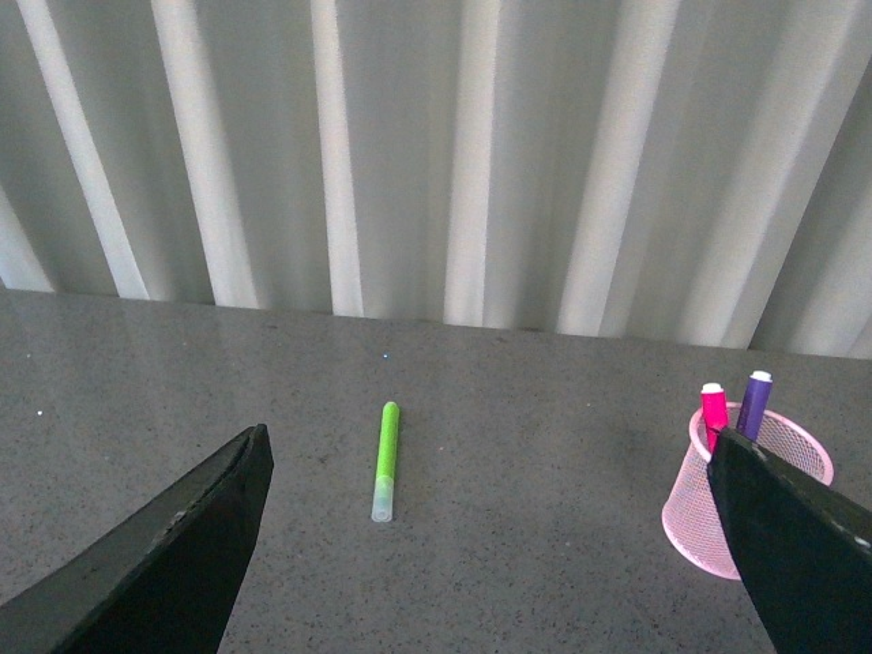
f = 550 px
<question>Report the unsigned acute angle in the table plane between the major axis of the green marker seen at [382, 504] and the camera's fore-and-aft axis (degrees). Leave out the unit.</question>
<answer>1</answer>
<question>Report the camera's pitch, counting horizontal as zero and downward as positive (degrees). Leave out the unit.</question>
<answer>30</answer>
